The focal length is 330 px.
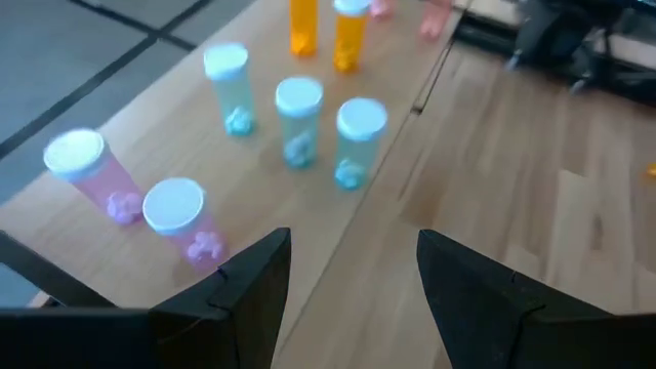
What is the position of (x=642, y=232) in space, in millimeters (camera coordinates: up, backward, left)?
(-54, -396, -376)

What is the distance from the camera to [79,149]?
0.160 metres

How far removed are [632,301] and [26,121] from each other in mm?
2049

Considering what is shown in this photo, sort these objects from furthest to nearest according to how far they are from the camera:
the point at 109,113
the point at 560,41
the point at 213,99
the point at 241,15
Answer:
the point at 109,113 > the point at 560,41 > the point at 241,15 > the point at 213,99

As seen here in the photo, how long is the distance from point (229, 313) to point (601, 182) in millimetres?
531

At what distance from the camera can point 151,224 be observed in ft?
0.468

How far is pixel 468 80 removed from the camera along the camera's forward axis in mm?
525

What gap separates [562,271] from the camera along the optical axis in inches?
14.29

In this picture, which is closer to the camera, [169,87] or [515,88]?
[169,87]

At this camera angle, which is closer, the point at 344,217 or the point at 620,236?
the point at 344,217

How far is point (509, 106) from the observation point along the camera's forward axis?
19.65 inches

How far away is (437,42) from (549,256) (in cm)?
26.7

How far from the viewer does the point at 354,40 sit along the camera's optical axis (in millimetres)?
270

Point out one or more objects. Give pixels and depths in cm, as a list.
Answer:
- pink bottles (175, 209): 14.6 cm

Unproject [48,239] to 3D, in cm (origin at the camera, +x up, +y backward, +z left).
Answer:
(-3.1, -19.7, 16.9)

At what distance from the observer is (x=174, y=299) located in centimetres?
6.1

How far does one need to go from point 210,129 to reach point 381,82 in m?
0.148

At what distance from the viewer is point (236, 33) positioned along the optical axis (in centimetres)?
31.0
